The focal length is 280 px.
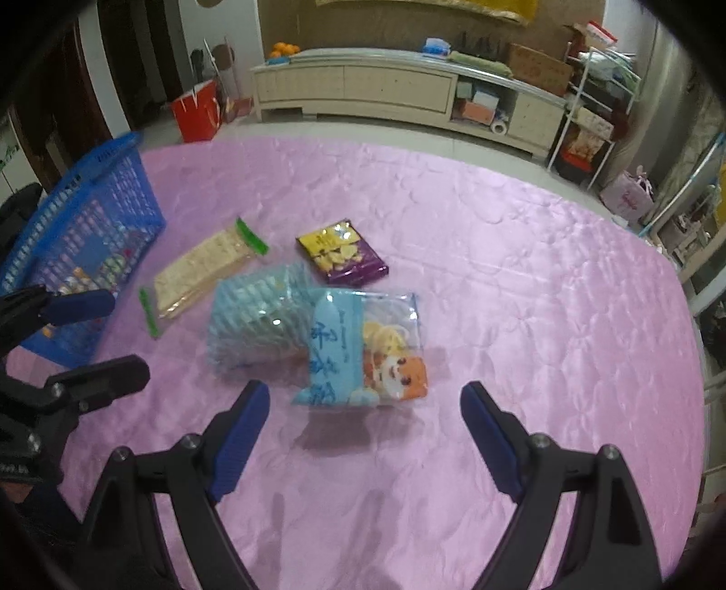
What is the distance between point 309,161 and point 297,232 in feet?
0.423

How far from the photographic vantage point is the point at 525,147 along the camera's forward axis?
1064 millimetres

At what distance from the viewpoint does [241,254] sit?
21.8 centimetres

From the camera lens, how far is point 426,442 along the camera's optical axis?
158 millimetres

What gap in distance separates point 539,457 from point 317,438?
0.133 meters

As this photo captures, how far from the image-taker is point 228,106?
128.2 centimetres

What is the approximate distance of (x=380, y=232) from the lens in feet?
0.805

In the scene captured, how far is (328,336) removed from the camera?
0.511 feet

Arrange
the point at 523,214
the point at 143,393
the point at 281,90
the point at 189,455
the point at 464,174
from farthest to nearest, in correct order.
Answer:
the point at 281,90
the point at 464,174
the point at 523,214
the point at 143,393
the point at 189,455

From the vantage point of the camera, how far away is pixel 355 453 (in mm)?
155

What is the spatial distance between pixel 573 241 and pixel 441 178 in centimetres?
17.6

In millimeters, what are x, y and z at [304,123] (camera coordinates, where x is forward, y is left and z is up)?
(1206, 320, 974)

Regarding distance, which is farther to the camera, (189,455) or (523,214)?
(523,214)

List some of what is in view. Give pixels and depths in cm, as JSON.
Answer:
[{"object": "pink cover", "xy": [522, 317], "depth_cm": 20.3}, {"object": "blue-striped bag", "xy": [254, 312], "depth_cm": 16.6}, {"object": "tiger-print bag", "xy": [372, 350], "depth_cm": 15.5}]

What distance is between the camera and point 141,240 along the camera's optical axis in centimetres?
22.4

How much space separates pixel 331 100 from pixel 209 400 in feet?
4.844

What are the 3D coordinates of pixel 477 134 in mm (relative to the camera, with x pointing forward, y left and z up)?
(1105, -560, 866)

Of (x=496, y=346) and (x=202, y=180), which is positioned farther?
(x=202, y=180)
